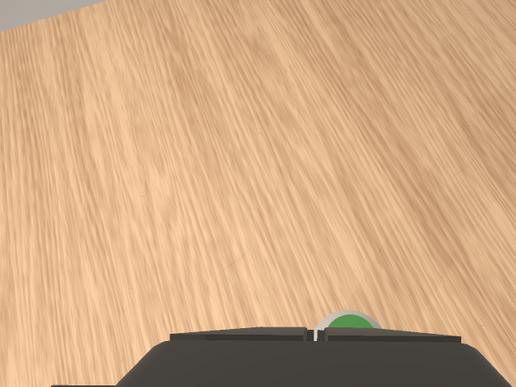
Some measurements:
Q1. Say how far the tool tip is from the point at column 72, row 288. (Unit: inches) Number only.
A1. 12.9

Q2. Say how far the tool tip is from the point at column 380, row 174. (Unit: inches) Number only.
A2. 11.7

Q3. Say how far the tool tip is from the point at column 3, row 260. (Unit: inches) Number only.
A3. 15.2

